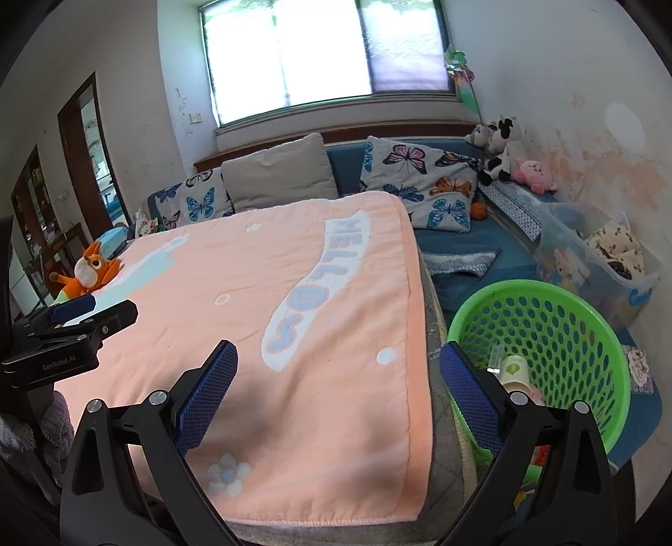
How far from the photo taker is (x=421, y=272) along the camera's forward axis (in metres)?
0.370

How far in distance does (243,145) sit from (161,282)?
1.695 m

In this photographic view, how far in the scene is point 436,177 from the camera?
112.0 centimetres

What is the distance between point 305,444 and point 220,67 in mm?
2561

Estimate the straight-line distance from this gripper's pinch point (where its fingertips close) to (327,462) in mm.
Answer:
126

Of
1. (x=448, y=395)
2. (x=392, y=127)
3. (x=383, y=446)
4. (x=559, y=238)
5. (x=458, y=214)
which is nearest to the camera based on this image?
(x=383, y=446)

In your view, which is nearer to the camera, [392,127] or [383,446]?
[383,446]

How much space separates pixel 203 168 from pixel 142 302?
5.174 ft

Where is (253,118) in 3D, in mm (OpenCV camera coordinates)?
(-696, -1251, 1780)

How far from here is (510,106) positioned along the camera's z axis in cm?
93.6

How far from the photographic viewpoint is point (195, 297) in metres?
0.391

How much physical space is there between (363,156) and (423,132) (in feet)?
1.691

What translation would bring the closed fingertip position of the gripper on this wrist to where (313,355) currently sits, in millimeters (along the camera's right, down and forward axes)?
(-29, 55, 138)

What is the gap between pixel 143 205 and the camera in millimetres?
1460

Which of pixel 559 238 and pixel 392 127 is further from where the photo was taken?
pixel 392 127

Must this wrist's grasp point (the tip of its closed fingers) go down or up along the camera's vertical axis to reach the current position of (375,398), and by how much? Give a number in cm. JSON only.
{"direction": "down", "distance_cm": 8.0}

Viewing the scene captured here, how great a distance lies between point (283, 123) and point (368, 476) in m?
2.152

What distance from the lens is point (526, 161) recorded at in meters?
0.879

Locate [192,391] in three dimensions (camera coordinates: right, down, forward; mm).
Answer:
(-50, 41, 71)

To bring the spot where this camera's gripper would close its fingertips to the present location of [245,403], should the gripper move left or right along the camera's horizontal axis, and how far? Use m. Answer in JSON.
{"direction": "left", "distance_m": 0.094}

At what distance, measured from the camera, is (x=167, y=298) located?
15.79 inches

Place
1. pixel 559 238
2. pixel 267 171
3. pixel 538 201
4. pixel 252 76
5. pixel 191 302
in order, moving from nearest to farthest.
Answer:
pixel 191 302 → pixel 559 238 → pixel 538 201 → pixel 267 171 → pixel 252 76

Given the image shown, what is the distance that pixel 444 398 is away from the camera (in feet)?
0.677

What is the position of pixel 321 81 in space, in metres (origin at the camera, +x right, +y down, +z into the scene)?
(-0.133, -1.510, 1.655)

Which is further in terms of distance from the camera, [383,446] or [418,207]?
[418,207]

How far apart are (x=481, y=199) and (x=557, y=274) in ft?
2.233

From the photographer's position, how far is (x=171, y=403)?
2.51 inches
